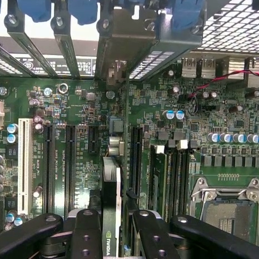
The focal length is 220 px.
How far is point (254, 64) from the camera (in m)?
0.183
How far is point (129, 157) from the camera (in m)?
0.209
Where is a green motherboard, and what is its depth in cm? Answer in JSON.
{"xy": [80, 111], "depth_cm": 20.6}
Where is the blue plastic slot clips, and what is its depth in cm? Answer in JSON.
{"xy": [39, 4], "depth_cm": 8.4}
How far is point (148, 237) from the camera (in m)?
0.085
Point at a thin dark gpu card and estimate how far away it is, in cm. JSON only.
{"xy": [111, 200], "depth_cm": 13.6}
